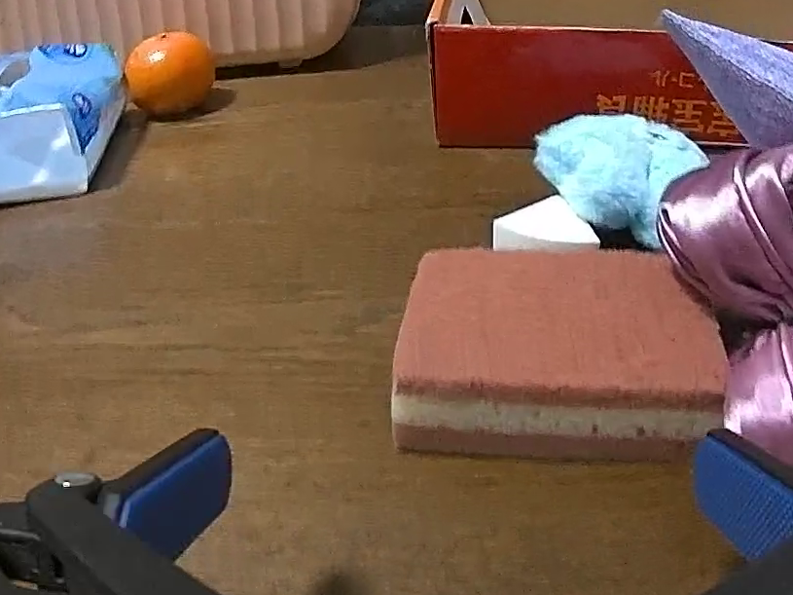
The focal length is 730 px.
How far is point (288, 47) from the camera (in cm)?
51.3
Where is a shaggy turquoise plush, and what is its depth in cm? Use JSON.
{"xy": [617, 168], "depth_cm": 28.9}
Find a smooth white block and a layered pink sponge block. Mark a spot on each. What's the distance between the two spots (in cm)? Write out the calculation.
Smooth white block: at (538, 224), depth ~ 28.8 cm
Layered pink sponge block: at (557, 350), depth ~ 20.7 cm
Difference across the image ~ 4.0 cm
Depth difference = 28.8 - 20.7 = 8.1 cm
Distance = sqrt(difference across the image**2 + depth difference**2) = sqrt(4.0**2 + 8.1**2) = 9.0 cm
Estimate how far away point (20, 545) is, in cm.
8.1
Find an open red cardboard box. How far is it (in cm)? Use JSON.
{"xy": [566, 76], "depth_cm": 37.3}
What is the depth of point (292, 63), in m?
0.535
